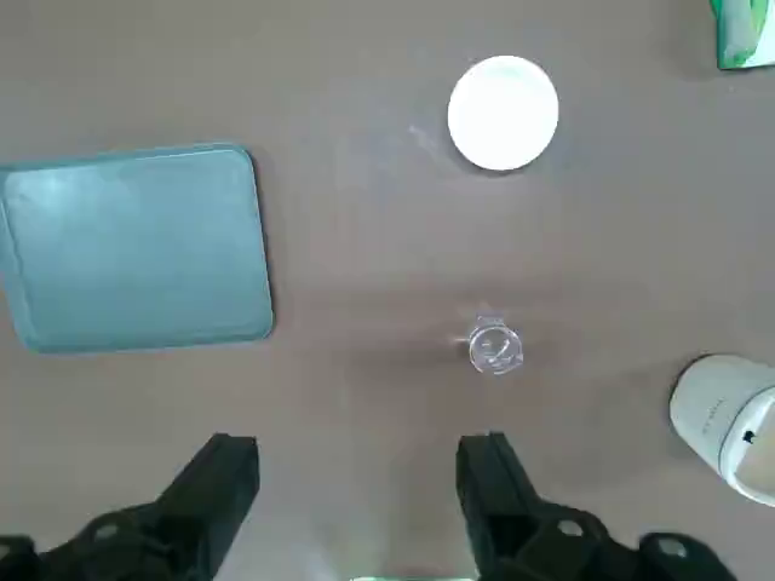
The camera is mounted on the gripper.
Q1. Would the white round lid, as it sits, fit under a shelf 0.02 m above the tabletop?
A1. No

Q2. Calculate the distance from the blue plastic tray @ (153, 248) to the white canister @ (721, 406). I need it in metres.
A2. 0.692 m

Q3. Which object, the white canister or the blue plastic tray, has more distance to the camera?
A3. The blue plastic tray

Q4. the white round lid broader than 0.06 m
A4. Yes

